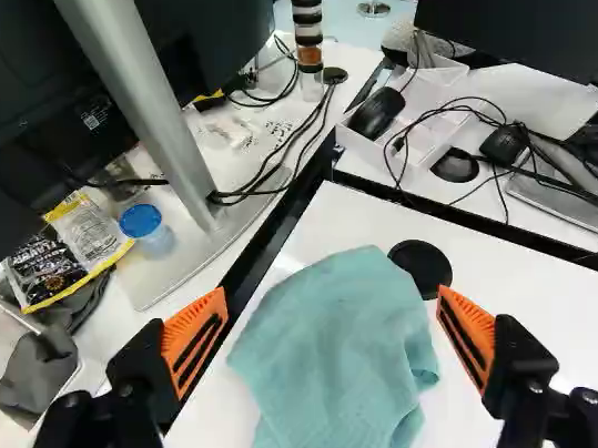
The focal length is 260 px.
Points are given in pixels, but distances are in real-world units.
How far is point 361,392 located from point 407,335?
2.75 inches

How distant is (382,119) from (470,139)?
17.1 cm

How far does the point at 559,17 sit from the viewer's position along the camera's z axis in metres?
0.286

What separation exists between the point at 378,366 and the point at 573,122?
491 millimetres

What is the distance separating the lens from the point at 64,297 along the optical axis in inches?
15.60

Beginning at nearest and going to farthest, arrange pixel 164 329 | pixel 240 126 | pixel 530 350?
pixel 530 350
pixel 164 329
pixel 240 126

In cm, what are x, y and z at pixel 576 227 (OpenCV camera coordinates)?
(41.2, 0.5, 34.2)

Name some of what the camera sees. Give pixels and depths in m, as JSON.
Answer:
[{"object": "round black grommet", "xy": [421, 267], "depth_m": 0.339}]

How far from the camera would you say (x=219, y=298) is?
17.6cm

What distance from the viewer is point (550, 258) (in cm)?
32.5

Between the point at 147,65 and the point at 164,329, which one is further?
the point at 147,65

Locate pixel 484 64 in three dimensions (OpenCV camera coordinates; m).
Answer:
(0.346, -0.298, 0.464)

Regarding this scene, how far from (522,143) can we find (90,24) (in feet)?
1.857

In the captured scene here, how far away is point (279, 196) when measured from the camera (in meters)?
0.488

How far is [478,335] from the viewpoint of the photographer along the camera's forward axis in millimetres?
115

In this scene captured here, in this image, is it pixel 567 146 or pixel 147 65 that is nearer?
pixel 147 65

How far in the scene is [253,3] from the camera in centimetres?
45.2

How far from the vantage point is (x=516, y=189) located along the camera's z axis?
384 mm
